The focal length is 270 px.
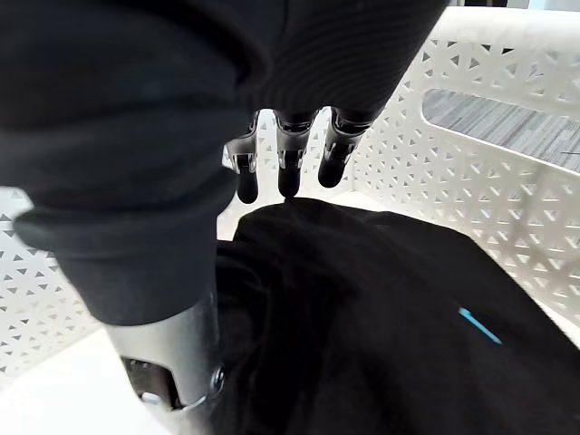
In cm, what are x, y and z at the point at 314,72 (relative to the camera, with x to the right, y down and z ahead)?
(0.7, -3.5, 6.2)

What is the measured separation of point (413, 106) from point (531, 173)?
84 millimetres

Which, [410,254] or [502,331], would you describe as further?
[410,254]

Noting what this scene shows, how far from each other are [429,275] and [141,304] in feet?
0.561

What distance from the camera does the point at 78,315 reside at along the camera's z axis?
0.741 ft

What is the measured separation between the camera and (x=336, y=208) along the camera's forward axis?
22.0cm

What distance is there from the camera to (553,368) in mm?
133

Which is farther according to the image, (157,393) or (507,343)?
(507,343)

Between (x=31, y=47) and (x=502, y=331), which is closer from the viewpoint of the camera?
(x=31, y=47)

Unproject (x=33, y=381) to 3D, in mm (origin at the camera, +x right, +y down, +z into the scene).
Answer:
(-198, 123, 218)

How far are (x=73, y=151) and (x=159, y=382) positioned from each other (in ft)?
0.197

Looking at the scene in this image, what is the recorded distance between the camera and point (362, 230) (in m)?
0.208

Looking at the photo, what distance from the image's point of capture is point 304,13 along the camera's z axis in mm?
50

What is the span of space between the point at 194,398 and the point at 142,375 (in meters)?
0.018

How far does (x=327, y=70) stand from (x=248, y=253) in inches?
5.41

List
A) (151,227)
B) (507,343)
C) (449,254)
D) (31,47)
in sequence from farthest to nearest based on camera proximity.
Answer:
(449,254) > (507,343) > (151,227) > (31,47)

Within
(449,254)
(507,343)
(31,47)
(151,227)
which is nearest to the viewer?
(31,47)

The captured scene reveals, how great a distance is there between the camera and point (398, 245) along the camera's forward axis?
19.6cm

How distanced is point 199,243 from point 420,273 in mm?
160

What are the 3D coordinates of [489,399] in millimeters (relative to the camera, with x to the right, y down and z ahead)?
(100, 83, 132)

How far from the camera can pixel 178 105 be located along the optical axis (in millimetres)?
47

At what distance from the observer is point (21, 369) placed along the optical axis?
21.7 centimetres

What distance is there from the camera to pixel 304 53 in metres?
0.057
